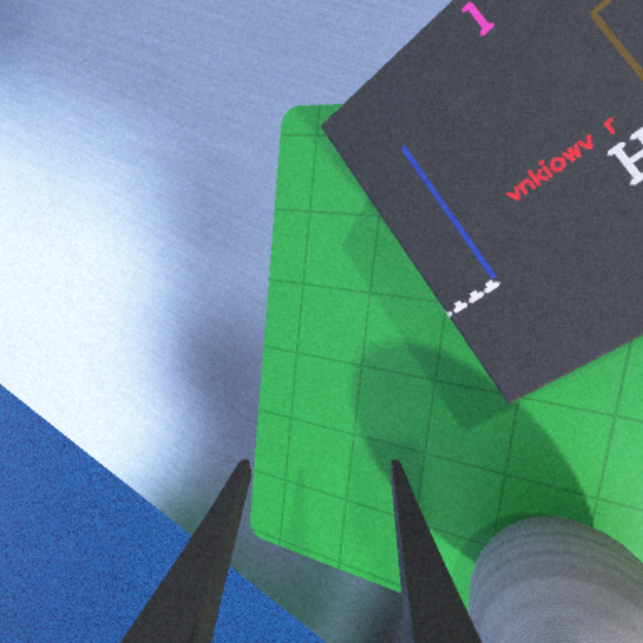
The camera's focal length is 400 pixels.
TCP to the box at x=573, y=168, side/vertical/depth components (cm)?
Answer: right: 6.4 cm, up: 8.0 cm, forward: 2.3 cm
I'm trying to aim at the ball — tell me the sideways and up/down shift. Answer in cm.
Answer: right: 7.5 cm, down: 3.5 cm
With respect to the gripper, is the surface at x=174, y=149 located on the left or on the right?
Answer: left
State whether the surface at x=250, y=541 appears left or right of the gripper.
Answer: left
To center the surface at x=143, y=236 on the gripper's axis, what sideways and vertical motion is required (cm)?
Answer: left: 11.4 cm, up: 2.4 cm
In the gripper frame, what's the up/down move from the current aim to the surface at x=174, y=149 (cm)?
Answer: up: 7.1 cm
